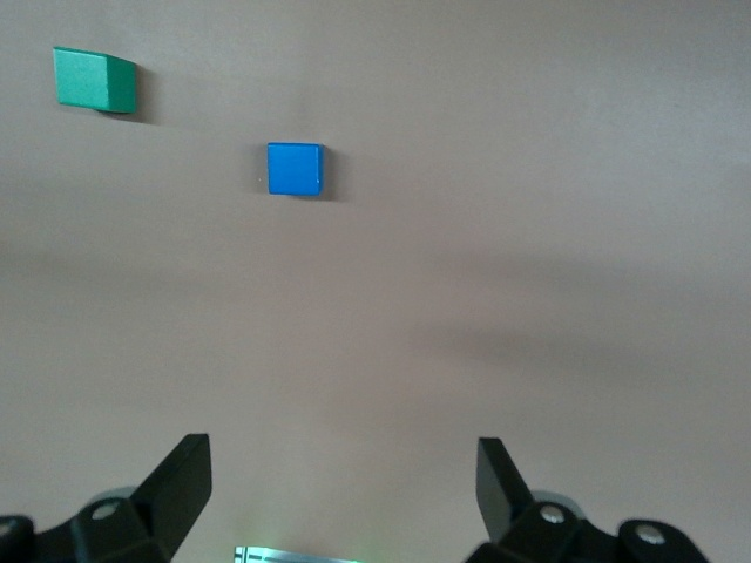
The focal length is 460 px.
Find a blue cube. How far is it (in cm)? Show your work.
Location: (296, 163)
Edge pixels: (268, 168), (323, 170)
Size in the image = √((323 − 268)² + (170 − 168)²) = 55 px
Actual size ≈ 5.4 cm
Depth = focal length × actual size / size in the image = 460 × 5.4 / 55 = 45.2 cm
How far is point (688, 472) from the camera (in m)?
0.606
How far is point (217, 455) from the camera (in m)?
0.601
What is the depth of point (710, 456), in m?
0.598
